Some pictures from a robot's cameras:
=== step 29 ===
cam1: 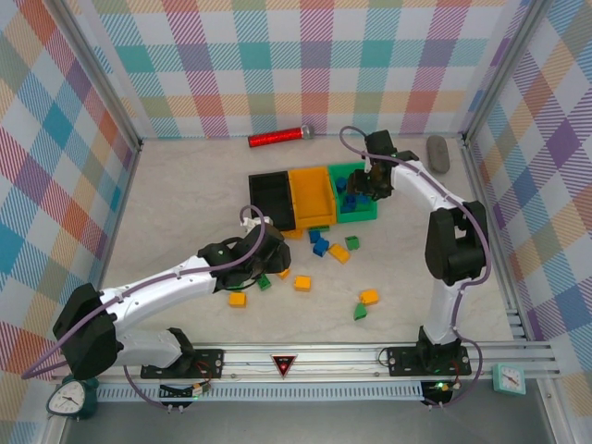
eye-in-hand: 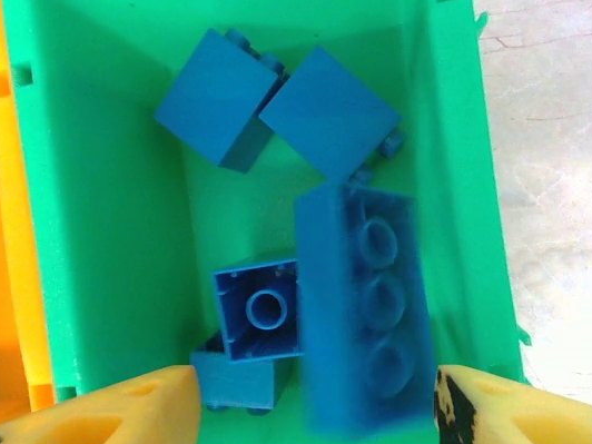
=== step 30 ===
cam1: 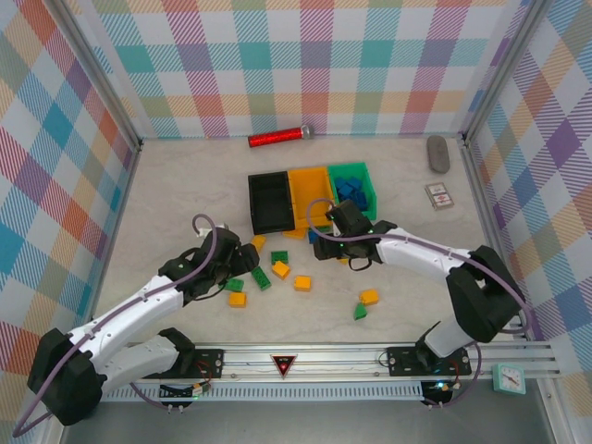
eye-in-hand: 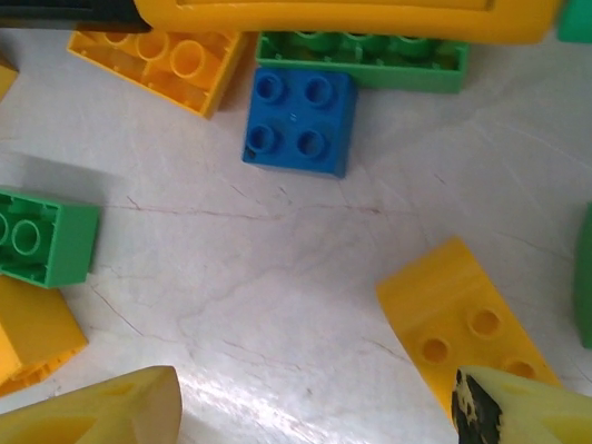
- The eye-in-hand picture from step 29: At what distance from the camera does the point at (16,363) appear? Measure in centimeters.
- 21.8 centimetres
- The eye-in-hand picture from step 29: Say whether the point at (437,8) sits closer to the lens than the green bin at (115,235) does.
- yes
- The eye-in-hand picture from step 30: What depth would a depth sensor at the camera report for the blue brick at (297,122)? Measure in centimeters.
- 13.9 centimetres
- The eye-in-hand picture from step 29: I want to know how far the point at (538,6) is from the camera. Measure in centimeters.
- 16.0 centimetres
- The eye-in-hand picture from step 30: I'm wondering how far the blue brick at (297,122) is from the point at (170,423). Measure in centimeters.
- 9.2 centimetres
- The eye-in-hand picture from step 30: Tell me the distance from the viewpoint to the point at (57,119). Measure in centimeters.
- 19.2 centimetres
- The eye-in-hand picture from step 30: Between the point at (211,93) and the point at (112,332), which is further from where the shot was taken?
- the point at (112,332)
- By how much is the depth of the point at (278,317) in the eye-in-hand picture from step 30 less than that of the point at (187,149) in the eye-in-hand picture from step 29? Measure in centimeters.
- 2.9 centimetres
